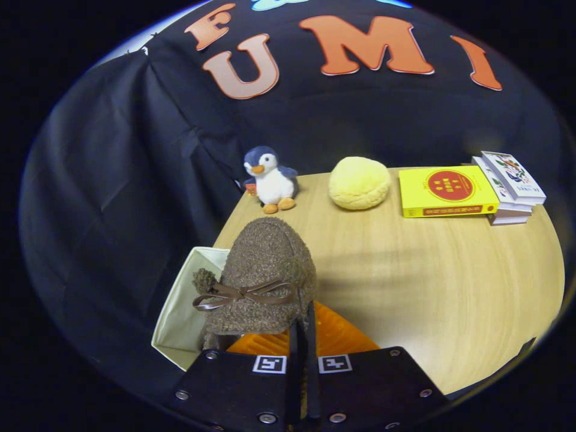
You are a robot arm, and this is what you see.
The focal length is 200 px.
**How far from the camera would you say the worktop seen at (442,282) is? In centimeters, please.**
28.2 cm.

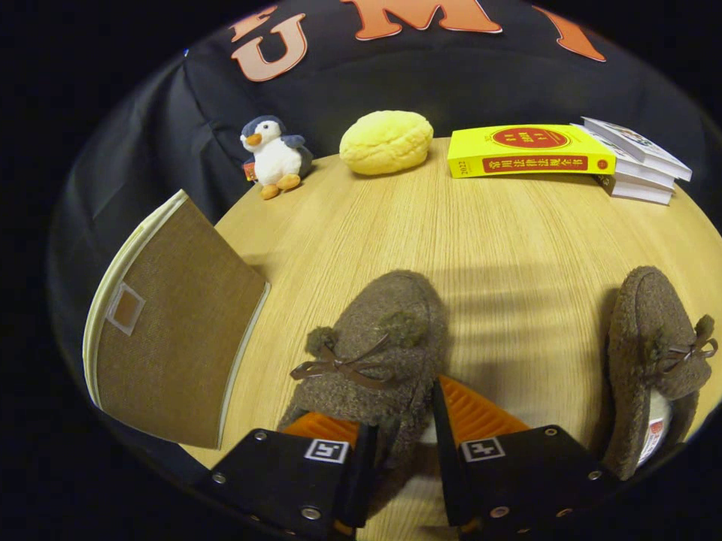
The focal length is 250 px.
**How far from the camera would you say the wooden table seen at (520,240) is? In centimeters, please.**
22.0 cm.

